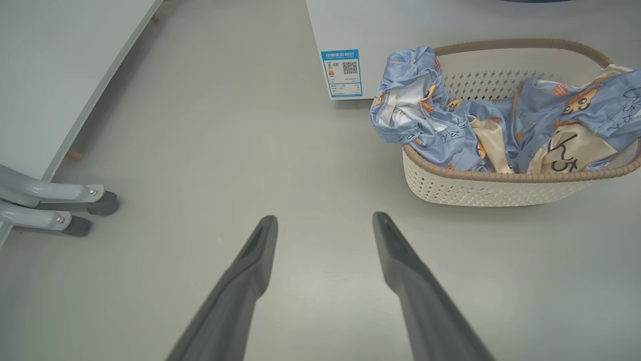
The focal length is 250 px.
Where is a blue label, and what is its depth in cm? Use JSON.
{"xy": [341, 72], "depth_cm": 46.4}
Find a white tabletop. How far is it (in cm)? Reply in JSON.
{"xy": [59, 64], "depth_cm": 57.6}
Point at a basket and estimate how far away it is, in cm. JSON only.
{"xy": [501, 176], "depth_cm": 27.4}
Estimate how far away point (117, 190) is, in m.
0.594
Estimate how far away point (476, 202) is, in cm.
35.8
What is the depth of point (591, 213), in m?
0.364
